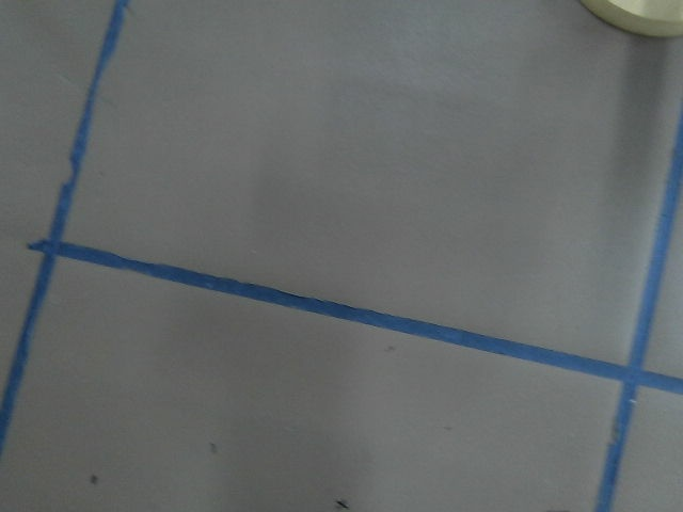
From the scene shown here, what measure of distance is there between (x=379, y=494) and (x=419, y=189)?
20.3cm

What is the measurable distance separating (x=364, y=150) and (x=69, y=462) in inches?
11.33

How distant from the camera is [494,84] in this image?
0.335m

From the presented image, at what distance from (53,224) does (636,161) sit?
0.397 m

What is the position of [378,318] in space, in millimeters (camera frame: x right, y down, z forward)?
(24, 43, 328)

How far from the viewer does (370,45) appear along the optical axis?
1.113ft

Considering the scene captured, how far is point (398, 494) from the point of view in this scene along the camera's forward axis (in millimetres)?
322

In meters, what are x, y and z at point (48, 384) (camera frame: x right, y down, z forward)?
(-0.198, 0.088, 0.332)

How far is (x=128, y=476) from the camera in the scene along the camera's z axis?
32.7 centimetres

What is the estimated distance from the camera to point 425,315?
0.328 meters

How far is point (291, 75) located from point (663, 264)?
27.9 cm

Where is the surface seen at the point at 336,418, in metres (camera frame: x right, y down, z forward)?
(-0.004, 0.108, 0.325)

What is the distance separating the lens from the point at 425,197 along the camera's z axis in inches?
13.07

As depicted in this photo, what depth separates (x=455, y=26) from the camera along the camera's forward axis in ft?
1.109

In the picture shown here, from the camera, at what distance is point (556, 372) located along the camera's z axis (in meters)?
0.323

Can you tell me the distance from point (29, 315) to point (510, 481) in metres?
0.339

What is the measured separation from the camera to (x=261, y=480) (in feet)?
1.065

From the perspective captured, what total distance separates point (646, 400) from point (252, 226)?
0.283 metres
